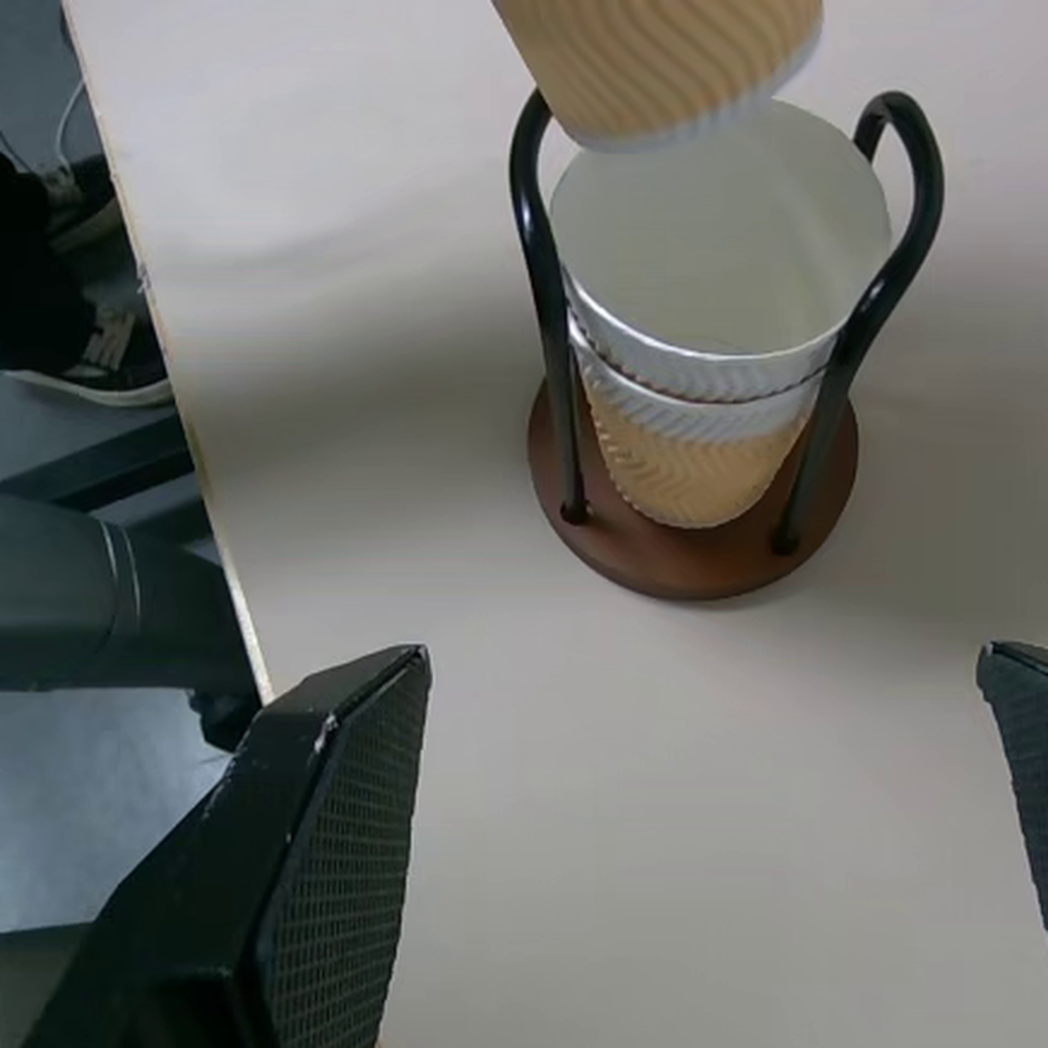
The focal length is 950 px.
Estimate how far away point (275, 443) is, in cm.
33.1
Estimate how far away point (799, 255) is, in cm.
20.9
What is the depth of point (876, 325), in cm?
20.1
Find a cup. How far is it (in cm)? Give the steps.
Pixel: (770, 251)
Edge pixels: (569, 303), (887, 216)
Size in pixels = √((887 − 569)² + (303 − 216)²) = 330 px
Physical size ≈ 7.5 cm
Distance from the camera = focal length × physical size ÷ size in pixels = 950 × 7.5 ÷ 330 = 21.6 cm
